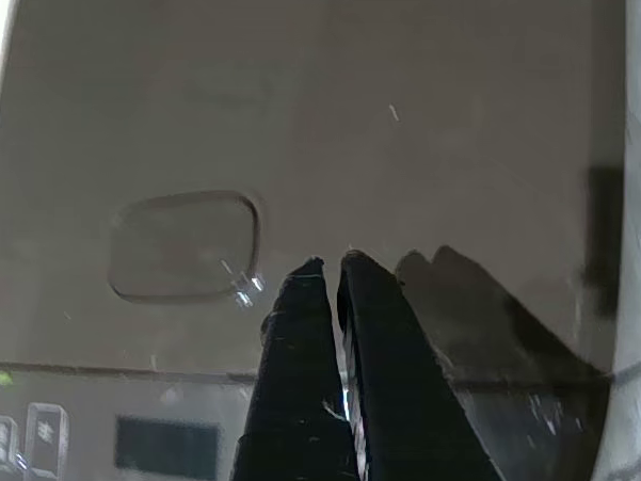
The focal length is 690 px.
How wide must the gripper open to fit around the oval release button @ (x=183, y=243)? 0.034 metres.
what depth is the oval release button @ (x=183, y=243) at 0.208 metres.
